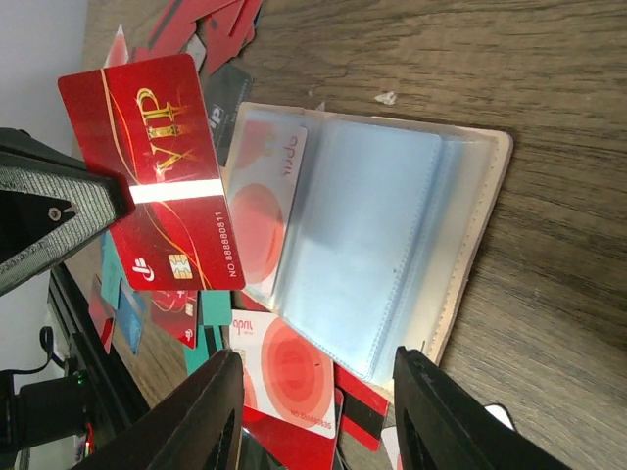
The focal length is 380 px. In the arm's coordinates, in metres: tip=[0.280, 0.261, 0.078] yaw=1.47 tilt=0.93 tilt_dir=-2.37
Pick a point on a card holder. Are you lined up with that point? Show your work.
Card holder: at (395, 195)
Going straight down, the gripper lands at: (432, 344)
Offset right in the picture: about -0.009 m
Offset up in the picture: about 0.053 m
Picture right, in the arm's axes = (cos(yaw), sin(yaw)) = (cos(1.47), sin(1.47)) = (0.101, 0.995)
Picture up, in the arm's axes = (-sin(yaw), cos(yaw)) = (-0.995, 0.101)
Move = offset right * picture right + offset up * picture up = -0.009 * (0.101, 0.995) + 0.053 * (-0.995, 0.101) = (-0.054, -0.004) m
New position = tip + move = (0.280, 0.261) + (-0.054, -0.004) = (0.226, 0.257) m
Distance to move = sqrt((-0.054)^2 + (-0.004)^2) = 0.054 m
Lined up (within 0.02 m)? 0.054 >= 0.02, so no
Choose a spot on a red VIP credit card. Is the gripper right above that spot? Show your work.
Red VIP credit card: at (138, 115)
Going straight down, the gripper lands at: (432, 344)
Offset right in the picture: about -0.061 m
Offset up in the picture: about 0.078 m
Picture right, in the arm's axes = (cos(yaw), sin(yaw)) = (cos(1.47), sin(1.47)) = (0.101, 0.995)
Picture up, in the arm's axes = (-sin(yaw), cos(yaw)) = (-0.995, 0.101)
Move = offset right * picture right + offset up * picture up = -0.061 * (0.101, 0.995) + 0.078 * (-0.995, 0.101) = (-0.084, -0.053) m
New position = tip + move = (0.280, 0.261) + (-0.084, -0.053) = (0.196, 0.208) m
Distance to move = sqrt((-0.084)^2 + (-0.053)^2) = 0.099 m
Lined up (within 0.02 m)? 0.099 >= 0.02, so no
